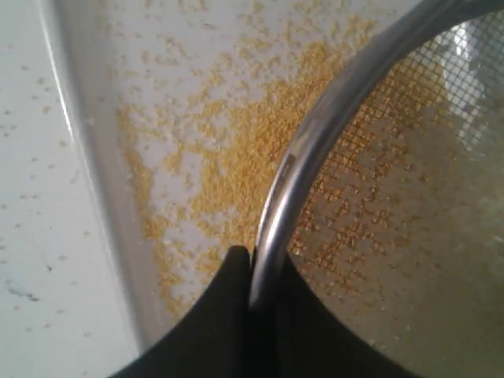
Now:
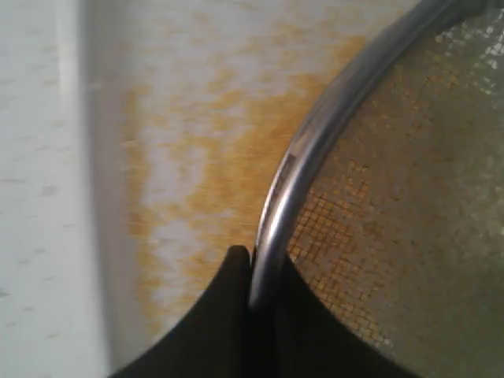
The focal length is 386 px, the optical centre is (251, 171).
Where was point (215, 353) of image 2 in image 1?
on the gripper
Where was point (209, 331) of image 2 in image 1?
on the gripper
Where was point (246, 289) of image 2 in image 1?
on the gripper
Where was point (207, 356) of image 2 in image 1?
on the gripper
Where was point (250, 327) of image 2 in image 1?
on the gripper
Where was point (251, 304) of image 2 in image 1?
on the gripper
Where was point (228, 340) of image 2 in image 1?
on the gripper
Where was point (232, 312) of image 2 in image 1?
on the gripper
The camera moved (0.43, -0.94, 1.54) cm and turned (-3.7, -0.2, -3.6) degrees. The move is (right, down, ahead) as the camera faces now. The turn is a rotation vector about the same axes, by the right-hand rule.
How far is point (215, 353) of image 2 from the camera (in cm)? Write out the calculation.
In image 1: it moves with the camera, so can't triangulate
Estimated depth ≈ 6.5 cm
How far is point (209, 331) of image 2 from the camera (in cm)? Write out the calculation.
In image 1: it moves with the camera, so can't triangulate
Estimated depth ≈ 7.3 cm
